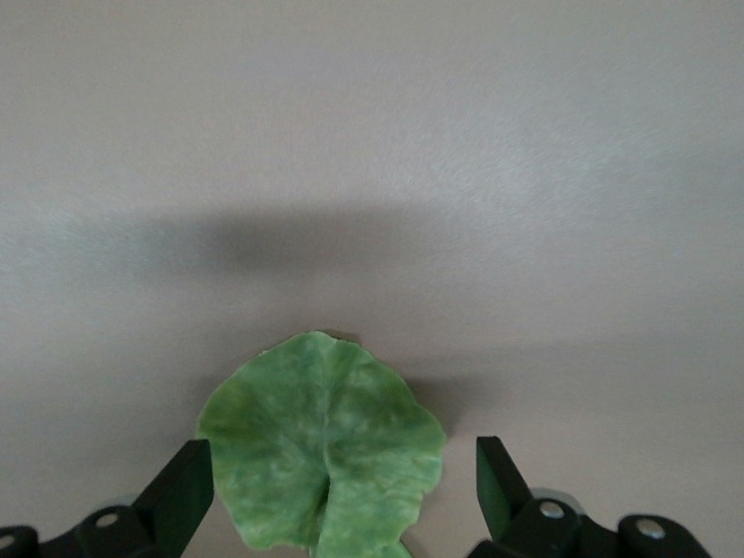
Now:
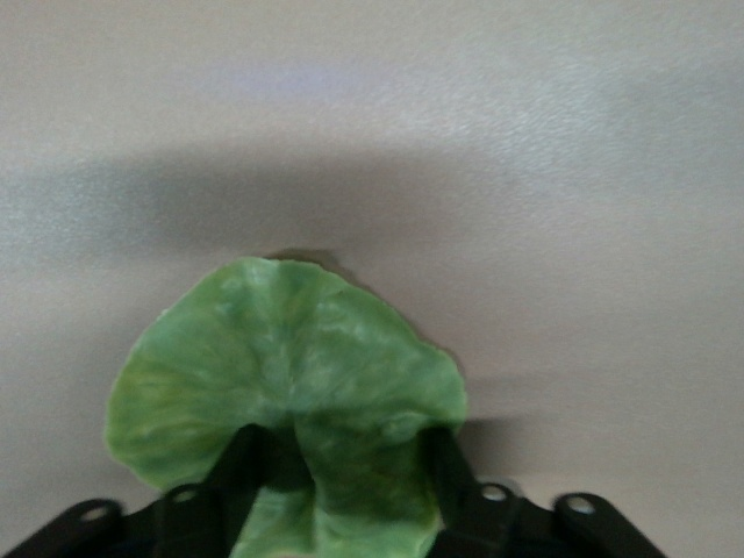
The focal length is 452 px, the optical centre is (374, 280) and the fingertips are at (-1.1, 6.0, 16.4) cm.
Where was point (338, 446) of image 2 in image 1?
[352, 463]
